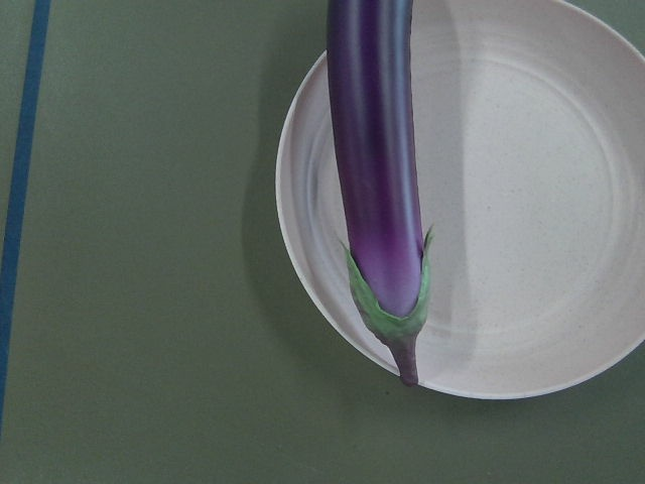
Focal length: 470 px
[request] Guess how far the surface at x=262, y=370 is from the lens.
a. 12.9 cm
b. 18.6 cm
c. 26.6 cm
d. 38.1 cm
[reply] c
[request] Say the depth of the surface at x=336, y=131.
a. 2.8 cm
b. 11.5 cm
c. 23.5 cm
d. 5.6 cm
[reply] c
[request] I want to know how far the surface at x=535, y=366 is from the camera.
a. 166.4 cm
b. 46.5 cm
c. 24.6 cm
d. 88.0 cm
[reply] c
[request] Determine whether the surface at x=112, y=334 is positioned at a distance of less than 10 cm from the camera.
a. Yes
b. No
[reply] b
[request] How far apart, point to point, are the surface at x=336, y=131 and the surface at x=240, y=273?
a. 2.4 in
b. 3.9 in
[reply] b
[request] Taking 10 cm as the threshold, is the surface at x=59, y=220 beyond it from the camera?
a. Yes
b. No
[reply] a
